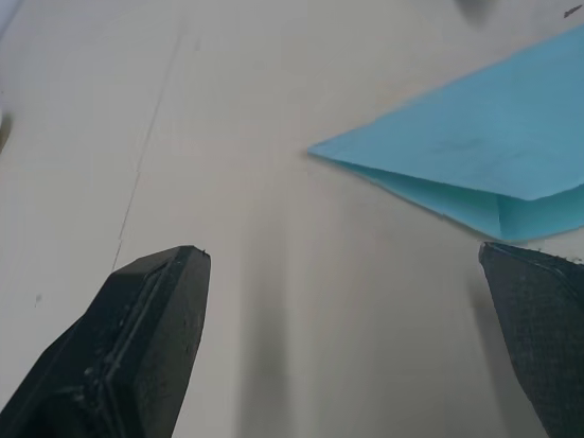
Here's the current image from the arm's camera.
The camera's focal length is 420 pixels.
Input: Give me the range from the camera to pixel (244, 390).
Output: 14 centimetres
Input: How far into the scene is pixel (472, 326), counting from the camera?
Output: 11 centimetres
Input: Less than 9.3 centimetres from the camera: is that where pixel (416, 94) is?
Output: no
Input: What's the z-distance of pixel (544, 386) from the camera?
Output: 7 centimetres
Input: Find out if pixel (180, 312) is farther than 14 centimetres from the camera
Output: no
